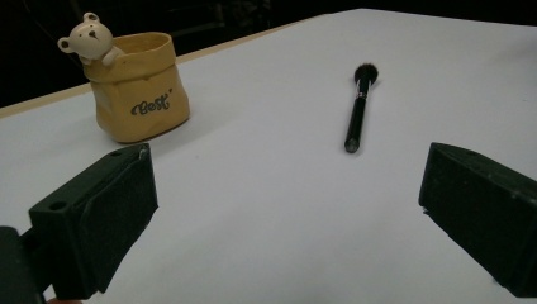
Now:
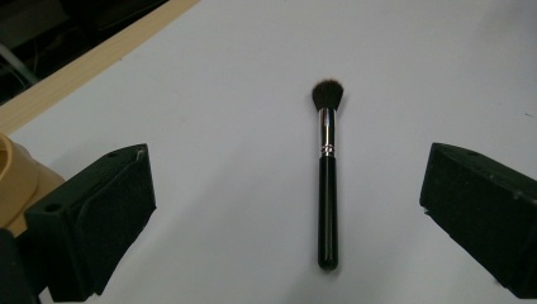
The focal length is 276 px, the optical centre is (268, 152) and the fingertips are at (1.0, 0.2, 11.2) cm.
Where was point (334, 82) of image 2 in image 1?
[372, 66]
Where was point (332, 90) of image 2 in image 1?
[370, 69]
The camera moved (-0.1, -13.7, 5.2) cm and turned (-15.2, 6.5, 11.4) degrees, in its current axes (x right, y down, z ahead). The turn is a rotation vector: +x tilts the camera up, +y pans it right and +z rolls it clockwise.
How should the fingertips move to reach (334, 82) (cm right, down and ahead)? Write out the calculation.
Same point in image 1: (372, 66)
Lens distortion: small
Without the rotation = (372, 66) rotated by (15.2, -6.5, -11.4) degrees = (321, -38)
Parallax in y = -38 - 82 = -120 px
Pixels from centre = -38 - 152 = -190 px
Depth = (focal length * move down - pixels from centre * move ahead) / parallax = (276 * (-13.7) - (-190) * 5.2) / (-120) = (-3781.2 - (-988)) / (-120) = -2793.2 / (-120) = 23.3 cm
Right of the camera = (x - centre x) * depth / focal length = (334 - 268) * 23.3 / 276 = 5.6 cm
Down from the camera = (y - centre y) * depth / focal length = (82 - 152) * 23.3 / 276 = -5.9 cm
Offset = (right, down, depth) - fingertips = (5.6, -5.9, 23.3) - (1.0, 0.2, 11.2) = (4.6, -6.1, 12.1) cm
If I closed now, would that point be between the fingertips? no
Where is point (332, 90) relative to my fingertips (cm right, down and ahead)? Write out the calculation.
Same point in image 1: (370, 69)
Lens distortion: small
Without the rotation = (370, 69) rotated by (15.2, -6.5, -11.4) degrees = (319, -33)
Parallax in y = -33 - 90 = -123 px
Pixels from centre = -33 - 152 = -185 px
Depth = (focal length * move down - pixels from centre * move ahead) / parallax = (276 * (-13.7) - (-185) * 5.2) / (-123) = (-3781.2 - (-962)) / (-123) = -2819.2 / (-123) = 22.9 cm
Right of the camera = (x - centre x) * depth / focal length = (332 - 268) * 22.9 / 276 = 5.3 cm
Down from the camera = (y - centre y) * depth / focal length = (90 - 152) * 22.9 / 276 = -5.1 cm
Offset = (right, down, depth) - fingertips = (5.3, -5.1, 22.9) - (1.0, 0.2, 11.2) = (4.3, -5.3, 11.7) cm
If I closed now, would that point be between the fingertips? no
